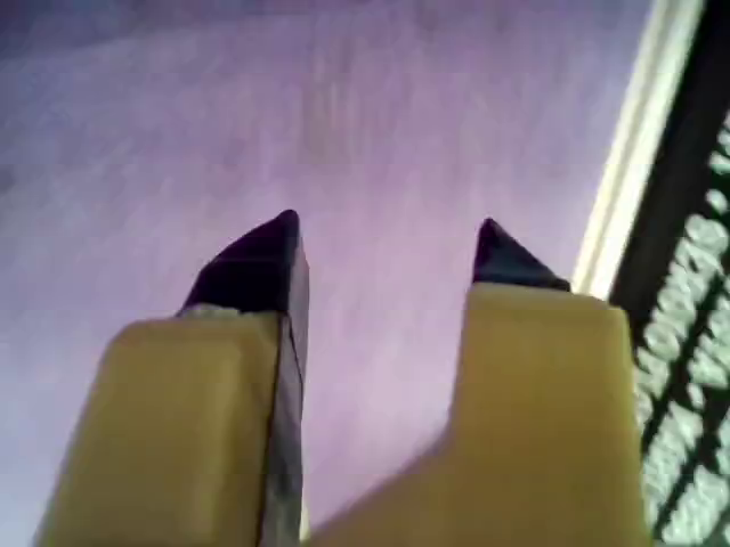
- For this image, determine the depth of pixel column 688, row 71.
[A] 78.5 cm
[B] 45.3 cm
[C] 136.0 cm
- [B] 45.3 cm
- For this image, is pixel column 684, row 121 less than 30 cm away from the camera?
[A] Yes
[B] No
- [B] No
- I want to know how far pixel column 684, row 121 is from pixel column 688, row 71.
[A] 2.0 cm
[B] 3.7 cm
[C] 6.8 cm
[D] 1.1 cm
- [B] 3.7 cm
